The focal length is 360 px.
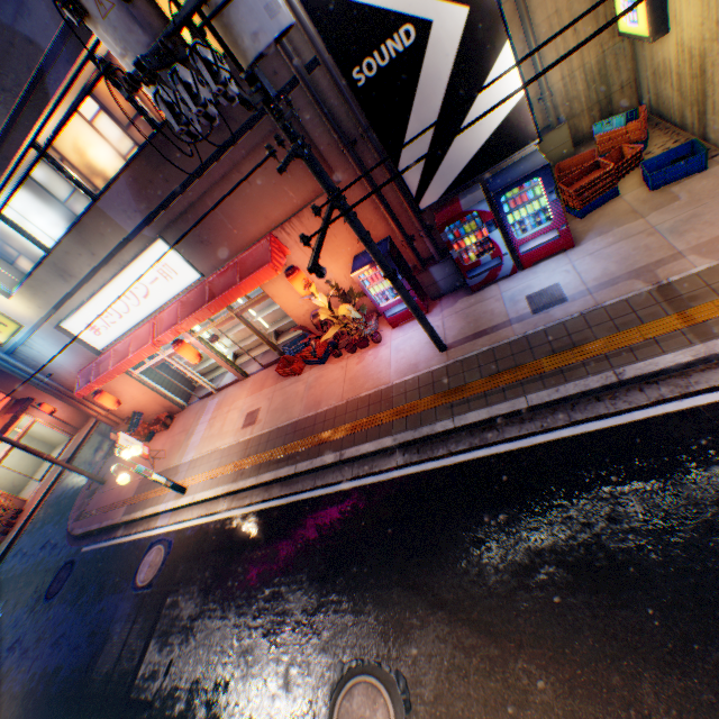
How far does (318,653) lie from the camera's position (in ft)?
19.5

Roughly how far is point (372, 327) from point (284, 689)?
310 inches

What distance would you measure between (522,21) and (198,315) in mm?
10838

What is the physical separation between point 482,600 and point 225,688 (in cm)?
511

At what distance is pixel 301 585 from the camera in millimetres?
6926

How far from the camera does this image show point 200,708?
6562mm

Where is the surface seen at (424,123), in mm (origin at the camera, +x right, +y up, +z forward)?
(1280, 4687, 7125)

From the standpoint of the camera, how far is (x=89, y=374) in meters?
13.5

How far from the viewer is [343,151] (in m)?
7.61

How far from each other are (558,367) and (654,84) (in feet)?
25.6

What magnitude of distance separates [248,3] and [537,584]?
7.72 m

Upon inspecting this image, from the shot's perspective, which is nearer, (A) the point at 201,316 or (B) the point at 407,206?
(B) the point at 407,206

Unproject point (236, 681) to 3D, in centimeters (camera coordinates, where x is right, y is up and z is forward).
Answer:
(-222, -580, 648)

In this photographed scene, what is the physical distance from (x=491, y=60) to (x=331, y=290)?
19.9 ft

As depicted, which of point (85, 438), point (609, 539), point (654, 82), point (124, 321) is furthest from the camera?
point (85, 438)

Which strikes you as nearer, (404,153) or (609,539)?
(609,539)

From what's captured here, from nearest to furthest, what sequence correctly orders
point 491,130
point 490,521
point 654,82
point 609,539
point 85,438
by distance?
point 609,539
point 490,521
point 491,130
point 654,82
point 85,438

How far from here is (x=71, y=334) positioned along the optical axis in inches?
503

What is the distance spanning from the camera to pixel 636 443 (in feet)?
17.0

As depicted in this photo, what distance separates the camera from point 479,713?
14.3 feet

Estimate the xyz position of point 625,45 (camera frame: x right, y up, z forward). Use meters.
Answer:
(6.52, 7.70, 8.82)

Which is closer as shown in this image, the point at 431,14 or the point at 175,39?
the point at 175,39

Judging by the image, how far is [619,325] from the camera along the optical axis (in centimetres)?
622
